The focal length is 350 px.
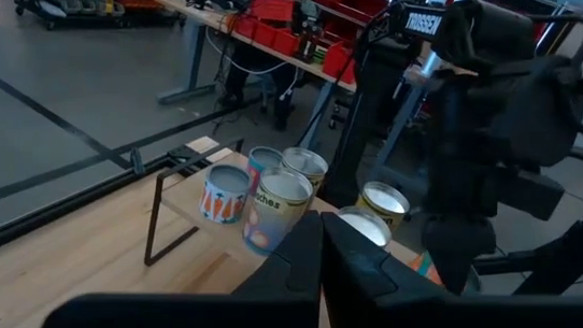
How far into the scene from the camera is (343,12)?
3.974m

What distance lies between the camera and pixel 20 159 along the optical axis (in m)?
1.863

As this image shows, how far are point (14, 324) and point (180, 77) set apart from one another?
127.84 inches

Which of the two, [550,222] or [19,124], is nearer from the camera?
[19,124]

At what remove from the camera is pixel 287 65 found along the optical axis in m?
2.565

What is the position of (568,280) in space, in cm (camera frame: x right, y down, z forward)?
(41.0, 17.2, 50.5)

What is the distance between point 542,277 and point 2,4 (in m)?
4.825

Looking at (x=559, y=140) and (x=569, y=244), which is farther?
(x=569, y=244)

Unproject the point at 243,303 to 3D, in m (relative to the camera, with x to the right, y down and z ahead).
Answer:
(-0.005, 0.014, 0.035)

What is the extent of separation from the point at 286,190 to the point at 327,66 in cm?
191.9

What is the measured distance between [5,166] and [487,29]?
7.315ft

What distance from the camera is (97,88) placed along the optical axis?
2.761 m

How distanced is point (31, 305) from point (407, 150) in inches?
99.20

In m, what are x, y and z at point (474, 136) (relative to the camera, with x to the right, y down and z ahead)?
(0.164, -0.025, 0.309)

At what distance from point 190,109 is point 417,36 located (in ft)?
8.930

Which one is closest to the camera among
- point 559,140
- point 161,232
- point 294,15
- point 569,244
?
point 559,140

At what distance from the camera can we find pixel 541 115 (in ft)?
0.822

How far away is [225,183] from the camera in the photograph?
463mm

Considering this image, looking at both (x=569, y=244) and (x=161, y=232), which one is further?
(x=161, y=232)

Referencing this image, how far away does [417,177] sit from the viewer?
2349 mm

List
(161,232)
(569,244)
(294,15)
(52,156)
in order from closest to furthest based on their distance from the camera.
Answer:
(569,244) → (161,232) → (52,156) → (294,15)

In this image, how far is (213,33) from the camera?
2.959 metres

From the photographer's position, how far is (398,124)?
84.39 inches
